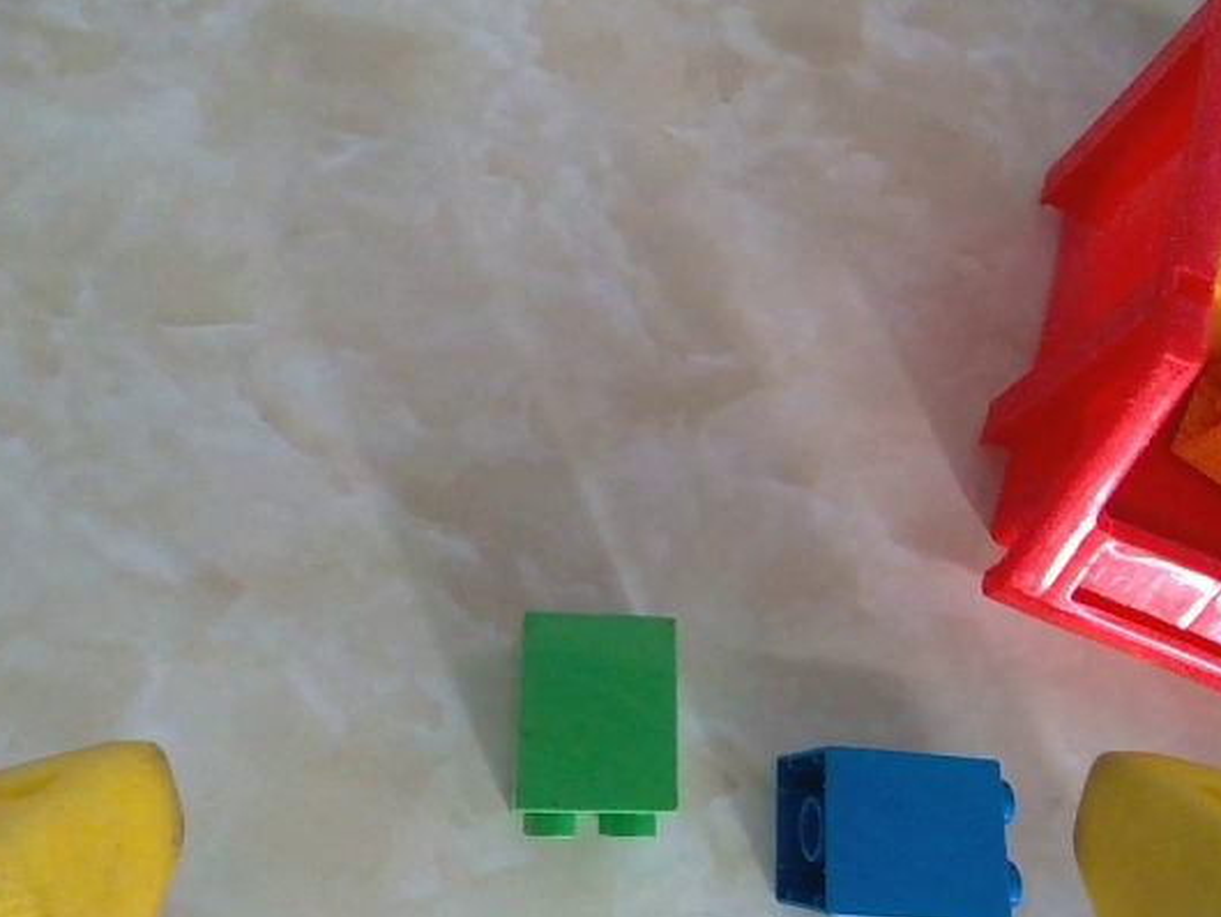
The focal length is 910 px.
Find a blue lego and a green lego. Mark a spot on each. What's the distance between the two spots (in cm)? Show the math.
Blue lego: pixel (895, 832), depth ≈ 17.9 cm
Green lego: pixel (597, 715), depth ≈ 17.8 cm
Offset in the image plane ≈ 6.4 cm
Depth offset = 17.9 − 17.8 = 0.1 cm
Distance = √(offset in the image plane² + depth offset²) = √(6.4² + 0.1²) = 6.4 cm
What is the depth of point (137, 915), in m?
0.087
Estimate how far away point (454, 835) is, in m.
0.195
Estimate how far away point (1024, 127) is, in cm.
29.9
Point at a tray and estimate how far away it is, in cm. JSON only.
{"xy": [1143, 342], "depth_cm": 18.4}
